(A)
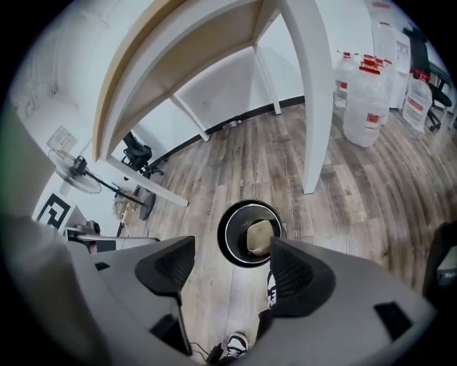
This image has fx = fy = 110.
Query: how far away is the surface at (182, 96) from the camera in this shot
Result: 107.8 centimeters
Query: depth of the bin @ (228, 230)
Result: 42.1 centimeters
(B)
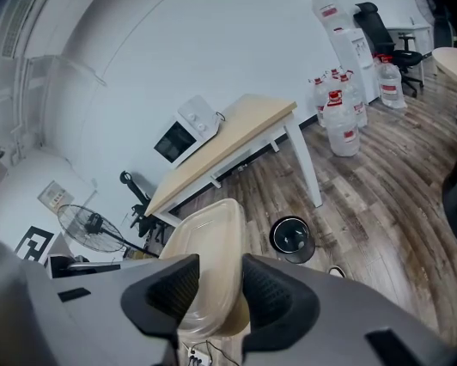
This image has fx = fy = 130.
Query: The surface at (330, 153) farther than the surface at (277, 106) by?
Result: 63.3 centimeters
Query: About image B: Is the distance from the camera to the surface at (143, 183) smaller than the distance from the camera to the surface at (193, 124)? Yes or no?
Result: no
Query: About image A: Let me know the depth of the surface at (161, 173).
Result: 168.1 centimeters
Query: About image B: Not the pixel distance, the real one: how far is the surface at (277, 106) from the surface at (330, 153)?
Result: 102.9 centimeters
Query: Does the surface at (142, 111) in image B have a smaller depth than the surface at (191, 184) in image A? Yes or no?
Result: no
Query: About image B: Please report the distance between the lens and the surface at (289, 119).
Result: 51.5 centimeters
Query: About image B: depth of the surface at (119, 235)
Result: 119.7 centimeters
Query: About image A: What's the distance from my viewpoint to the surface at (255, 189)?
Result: 72.4 centimeters
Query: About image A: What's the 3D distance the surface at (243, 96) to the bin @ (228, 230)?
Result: 135.7 centimeters
